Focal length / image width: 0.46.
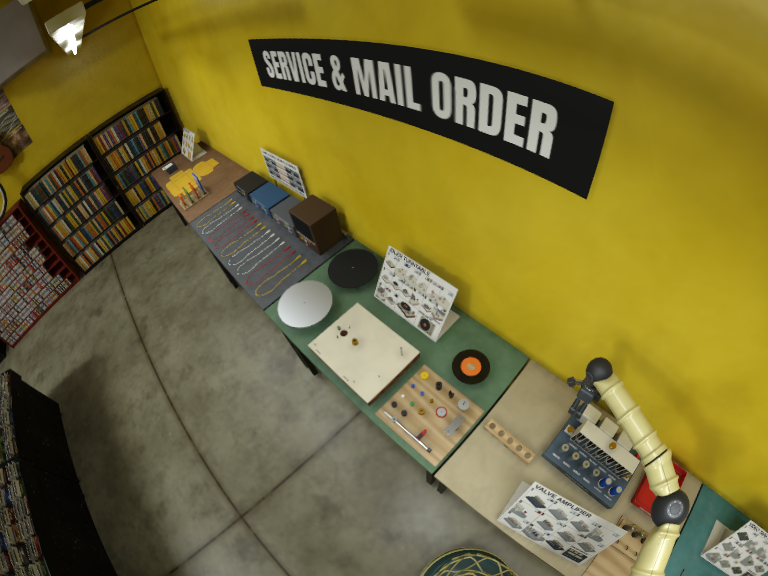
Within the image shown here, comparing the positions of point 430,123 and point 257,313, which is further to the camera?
point 257,313

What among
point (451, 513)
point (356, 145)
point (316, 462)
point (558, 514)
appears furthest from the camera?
point (316, 462)

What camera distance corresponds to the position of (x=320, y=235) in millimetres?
2006

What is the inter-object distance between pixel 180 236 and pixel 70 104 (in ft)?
7.577

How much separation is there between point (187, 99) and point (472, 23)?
3458 mm

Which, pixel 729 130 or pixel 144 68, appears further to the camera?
pixel 144 68

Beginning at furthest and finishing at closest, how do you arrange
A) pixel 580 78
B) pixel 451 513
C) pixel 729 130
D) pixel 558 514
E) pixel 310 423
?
pixel 310 423 > pixel 451 513 > pixel 558 514 > pixel 580 78 > pixel 729 130

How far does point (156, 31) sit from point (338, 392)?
153.56 inches

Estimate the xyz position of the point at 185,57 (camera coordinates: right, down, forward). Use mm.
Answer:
(-1730, -2008, 2312)

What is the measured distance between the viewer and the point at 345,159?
166.1cm

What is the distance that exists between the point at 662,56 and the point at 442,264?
127.0 centimetres

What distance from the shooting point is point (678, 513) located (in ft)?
1.803

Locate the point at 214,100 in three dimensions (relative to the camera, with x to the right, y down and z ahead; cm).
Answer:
(-140.5, -155.4, 244.1)

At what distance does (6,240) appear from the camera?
8.326ft

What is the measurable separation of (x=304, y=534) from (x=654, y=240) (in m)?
2.347

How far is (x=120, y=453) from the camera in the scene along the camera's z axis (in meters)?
2.199

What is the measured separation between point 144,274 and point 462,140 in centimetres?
387.4

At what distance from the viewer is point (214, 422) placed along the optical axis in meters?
2.361

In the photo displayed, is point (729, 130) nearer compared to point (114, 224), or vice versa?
point (729, 130)

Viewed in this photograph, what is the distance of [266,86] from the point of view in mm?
1711

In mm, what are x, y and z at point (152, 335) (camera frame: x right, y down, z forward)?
(-2238, 459, 2925)

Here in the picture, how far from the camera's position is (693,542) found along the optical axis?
0.848m

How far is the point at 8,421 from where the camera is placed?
1.545 metres
